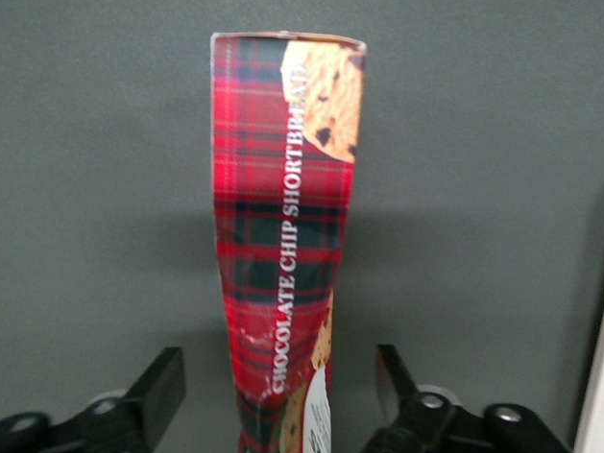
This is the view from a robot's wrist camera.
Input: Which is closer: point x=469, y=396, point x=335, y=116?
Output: Going with point x=335, y=116.
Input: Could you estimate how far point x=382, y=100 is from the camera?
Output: Estimated at 0.134 m.
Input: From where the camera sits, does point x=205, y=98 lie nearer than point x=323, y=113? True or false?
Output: False
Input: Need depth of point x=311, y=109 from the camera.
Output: It's 0.087 m away.
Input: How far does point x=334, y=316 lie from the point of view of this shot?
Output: The depth is 0.154 m.
